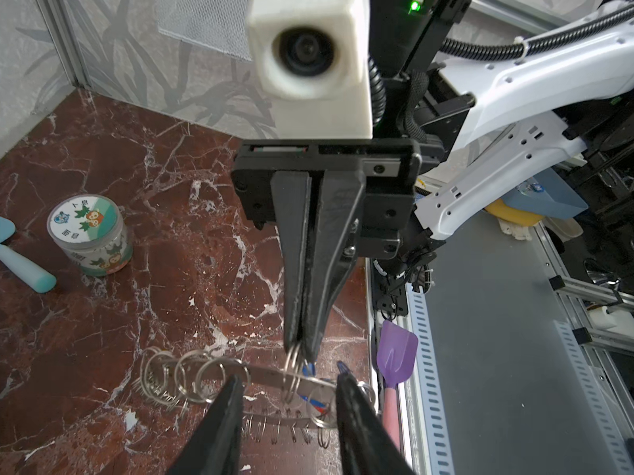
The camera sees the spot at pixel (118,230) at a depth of 36 cm.
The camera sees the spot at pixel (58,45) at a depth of 52 cm.
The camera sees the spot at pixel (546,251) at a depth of 80 cm.
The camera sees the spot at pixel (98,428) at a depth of 30 cm.
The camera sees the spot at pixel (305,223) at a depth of 13 cm.
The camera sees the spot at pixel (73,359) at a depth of 33 cm.
